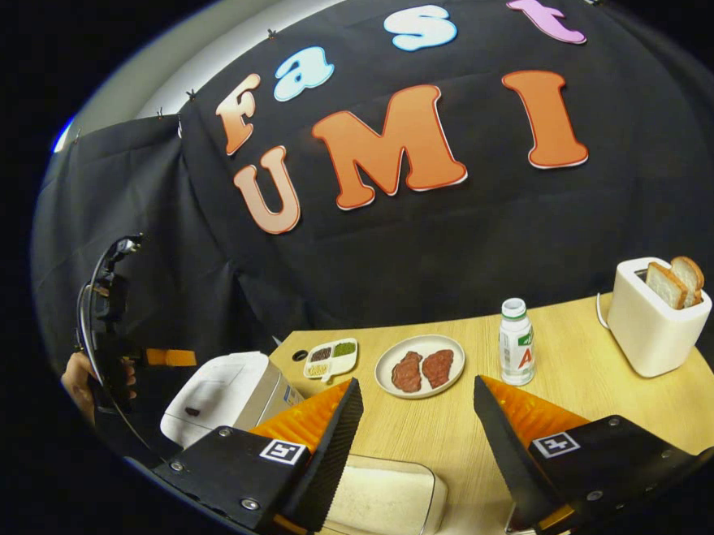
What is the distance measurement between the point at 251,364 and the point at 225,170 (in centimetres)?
85.0

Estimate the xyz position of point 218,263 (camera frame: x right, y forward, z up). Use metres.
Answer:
(-0.717, 1.212, 0.022)

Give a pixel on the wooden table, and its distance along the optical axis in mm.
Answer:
[579,383], 277 mm

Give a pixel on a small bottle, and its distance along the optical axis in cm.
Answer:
(516, 351), 32.2 cm

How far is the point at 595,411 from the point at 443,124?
0.734 metres

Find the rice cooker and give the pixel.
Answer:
[226, 395]

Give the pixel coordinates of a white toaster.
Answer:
(656, 314)

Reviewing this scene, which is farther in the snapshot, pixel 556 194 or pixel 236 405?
pixel 556 194

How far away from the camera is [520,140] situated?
0.450m

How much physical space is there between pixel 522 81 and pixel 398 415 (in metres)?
0.881

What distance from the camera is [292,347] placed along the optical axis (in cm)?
86.1

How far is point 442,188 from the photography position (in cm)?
59.0

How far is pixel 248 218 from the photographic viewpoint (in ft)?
3.142

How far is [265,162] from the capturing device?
2.592 ft

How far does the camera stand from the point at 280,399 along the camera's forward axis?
418mm

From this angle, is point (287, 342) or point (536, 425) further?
point (287, 342)

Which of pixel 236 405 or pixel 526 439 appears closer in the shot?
pixel 526 439

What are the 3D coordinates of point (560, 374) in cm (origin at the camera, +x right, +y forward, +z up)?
(34.9, 32.1, -22.4)

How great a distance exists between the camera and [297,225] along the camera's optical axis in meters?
0.845

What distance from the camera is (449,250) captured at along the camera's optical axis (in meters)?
0.655

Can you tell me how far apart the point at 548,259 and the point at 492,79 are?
0.549m
